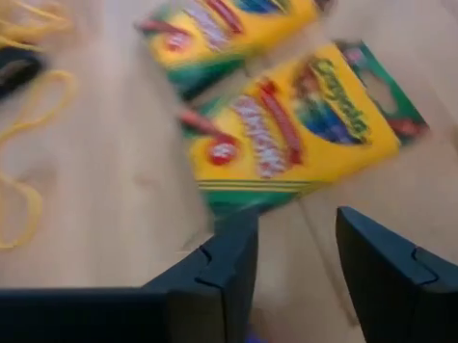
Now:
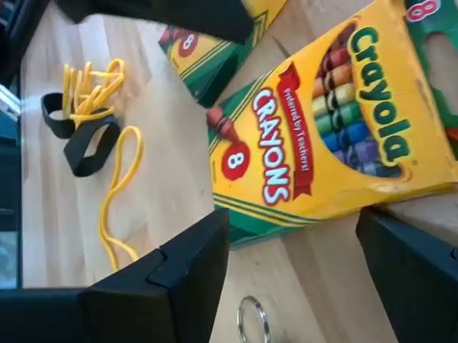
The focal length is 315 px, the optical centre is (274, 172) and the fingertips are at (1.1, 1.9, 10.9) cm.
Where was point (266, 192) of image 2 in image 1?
[260, 168]
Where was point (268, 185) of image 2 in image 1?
[261, 163]
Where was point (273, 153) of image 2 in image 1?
[261, 139]
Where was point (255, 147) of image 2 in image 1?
[242, 137]
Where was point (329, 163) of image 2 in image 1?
[313, 140]
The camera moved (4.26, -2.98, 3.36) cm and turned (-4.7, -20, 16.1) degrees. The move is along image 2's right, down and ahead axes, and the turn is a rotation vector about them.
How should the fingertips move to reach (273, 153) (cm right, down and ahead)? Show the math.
Match in image 1: (261, 139)
Lens distortion: small
With the camera's turn undone = (261, 139) rotated by (4.7, 20, -16.1) degrees = (360, 100)
Parallax in x = 360 - 273 = 87 px
Pixels from centre = 360 - 274 = 86 px
Depth = (focal length * move right - pixels from centre * move ahead) / parallax = (315 * 4.26 - 86 * 3.36) / 87 = (1341.9 - 288.96) / 87 = 1052.94 / 87 = 12.1 cm
Right of the camera = (x - centre x) * depth / focal length = (273 - 274) * 12.1 / 315 = 0.0 cm
Down from the camera = (y - centre y) * depth / focal length = (153 - 172) * 12.1 / 315 = -0.7 cm
From the fingertips = (right, down, depth) - fingertips = (0.0, -0.7, 12.1) - (1.1, 1.9, 10.9) = (-1.1, -2.6, 1.2) cm
If I closed now, would that point be between the fingertips? no
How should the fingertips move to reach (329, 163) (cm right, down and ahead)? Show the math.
Match in image 1: (313, 140)
Lens distortion: small
With the camera's turn undone = (313, 140) rotated by (4.7, 20, -16.1) degrees = (418, 81)
Parallax in x = 418 - 329 = 89 px
Pixels from centre = 418 - 274 = 144 px
Depth = (focal length * move right - pixels from centre * move ahead) / parallax = (315 * 4.26 - 144 * 3.36) / 89 = (1341.9 - 483.84) / 89 = 858.06 / 89 = 9.6 cm
Right of the camera = (x - centre x) * depth / focal length = (329 - 274) * 9.6 / 315 = 1.7 cm
Down from the camera = (y - centre y) * depth / focal length = (163 - 172) * 9.6 / 315 = -0.3 cm
From the fingertips = (right, down, depth) - fingertips = (1.7, -0.3, 9.6) - (1.1, 1.9, 10.9) = (0.6, -2.2, -1.3) cm
If I closed now, would that point be between the fingertips? no
